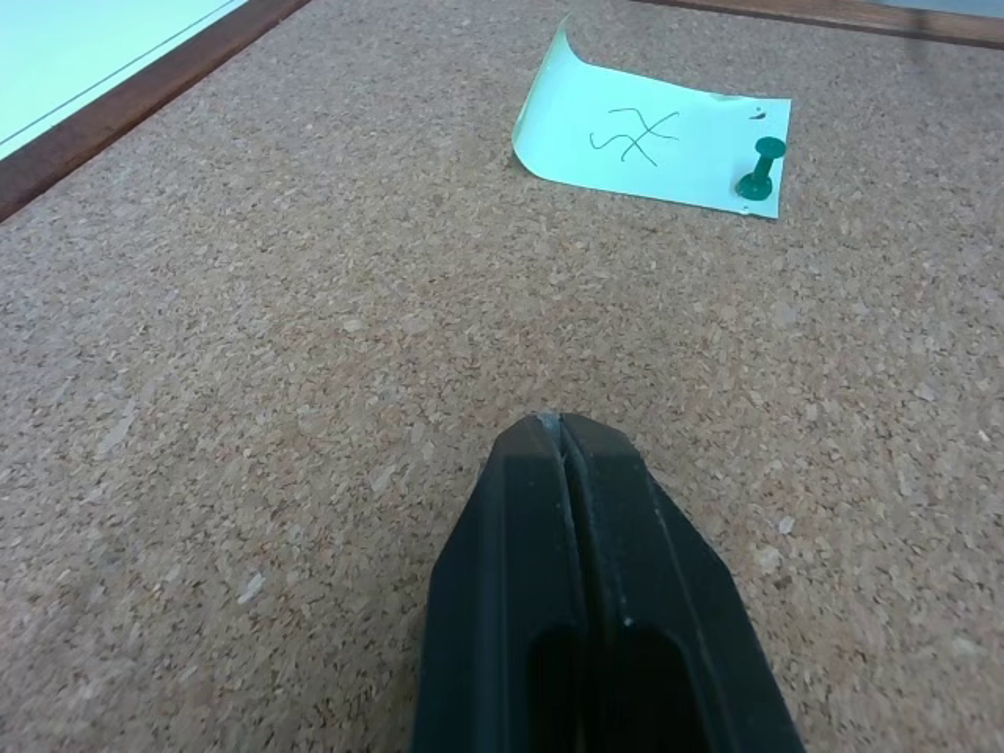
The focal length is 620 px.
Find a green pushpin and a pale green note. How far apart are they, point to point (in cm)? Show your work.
Green pushpin: pixel (755, 187), depth: about 14.6 cm
Pale green note: pixel (604, 129), depth: about 16.6 cm
Offset in the image plane: about 3.9 cm
Depth offset = 16.6 - 14.6 = 2.0 cm
Distance = sqrt(offset in the image plane^2 + depth offset^2) = sqrt(3.9^2 + 2.0^2) = 4.4 cm
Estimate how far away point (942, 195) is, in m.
0.148
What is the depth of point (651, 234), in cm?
14.0
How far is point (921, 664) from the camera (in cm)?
8.4
